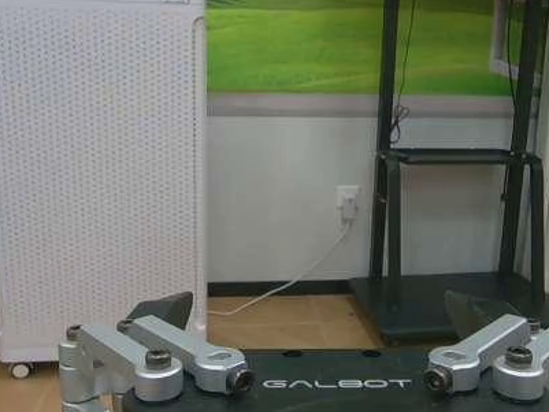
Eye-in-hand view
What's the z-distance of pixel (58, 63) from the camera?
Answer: 133.1 cm
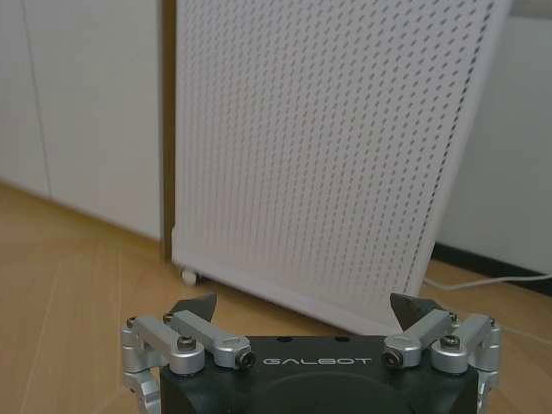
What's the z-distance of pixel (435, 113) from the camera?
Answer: 59.3 cm
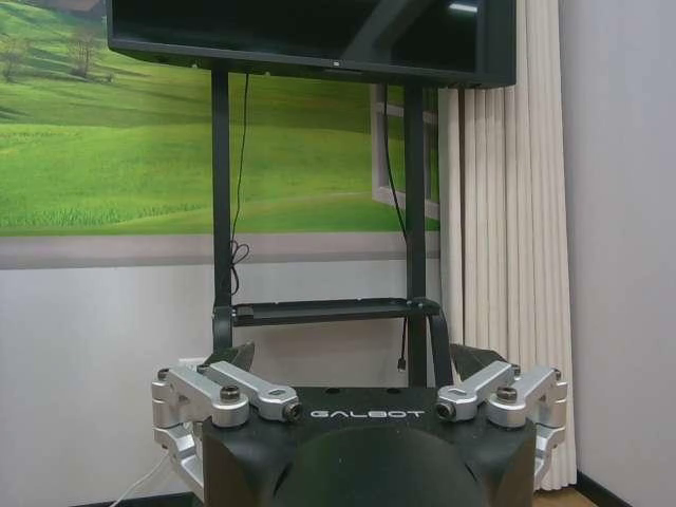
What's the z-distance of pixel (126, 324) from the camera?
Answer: 110.8 cm
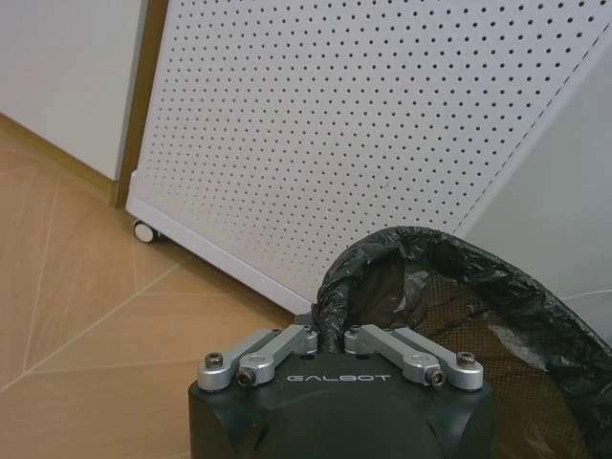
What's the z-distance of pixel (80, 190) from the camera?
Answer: 80.6 cm
